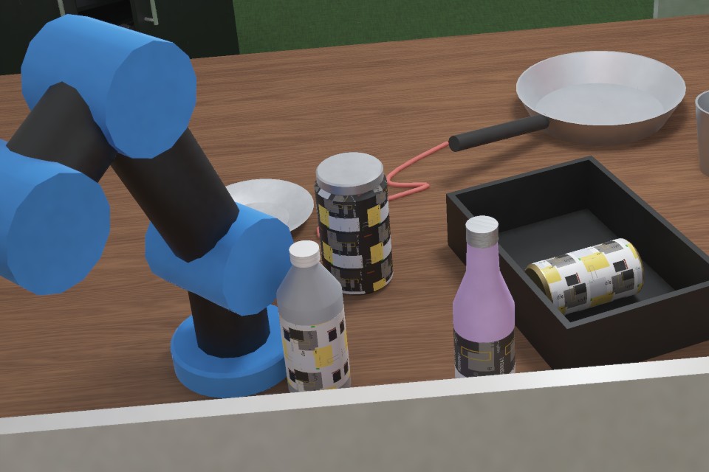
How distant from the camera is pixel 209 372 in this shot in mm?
1299

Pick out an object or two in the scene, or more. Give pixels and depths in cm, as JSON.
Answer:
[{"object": "jar", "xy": [354, 222], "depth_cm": 139.3}, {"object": "can", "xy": [589, 276], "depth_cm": 135.5}]

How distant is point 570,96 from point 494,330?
2.461 feet

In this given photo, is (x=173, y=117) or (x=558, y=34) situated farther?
(x=558, y=34)

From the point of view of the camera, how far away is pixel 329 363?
127.0 centimetres

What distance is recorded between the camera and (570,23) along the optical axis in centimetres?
361.5

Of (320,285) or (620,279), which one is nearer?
(320,285)

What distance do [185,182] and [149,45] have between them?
0.160 m

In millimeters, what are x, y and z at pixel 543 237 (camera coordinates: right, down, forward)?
(235, 2, 1524)

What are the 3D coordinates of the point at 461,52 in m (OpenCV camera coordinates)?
(0.174, -0.299, 2.001)

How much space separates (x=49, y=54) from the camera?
107.5cm

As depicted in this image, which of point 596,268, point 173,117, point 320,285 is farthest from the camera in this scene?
point 596,268

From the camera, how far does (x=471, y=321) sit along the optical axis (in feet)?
3.836

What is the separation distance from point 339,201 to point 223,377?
239 millimetres

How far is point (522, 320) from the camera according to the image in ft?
4.464

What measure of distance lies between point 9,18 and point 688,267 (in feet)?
6.786

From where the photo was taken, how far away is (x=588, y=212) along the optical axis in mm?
1565

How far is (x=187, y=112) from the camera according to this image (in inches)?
43.61
